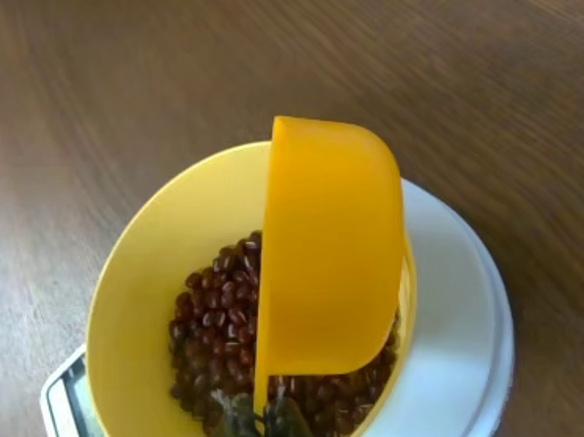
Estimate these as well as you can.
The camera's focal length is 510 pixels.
Q1. Need the camera-distance difference: the surface at (518,241) minus the surface at (241,376).
A1. Estimated 37 mm.

Q2. Of the surface at (243,104) and the surface at (526,80), which sits deeper in the scene?
A2. That's the surface at (243,104).

Q3. Given the surface at (389,225) and the surface at (528,16), return the one farther from the camera.
A3. Probably the surface at (528,16).

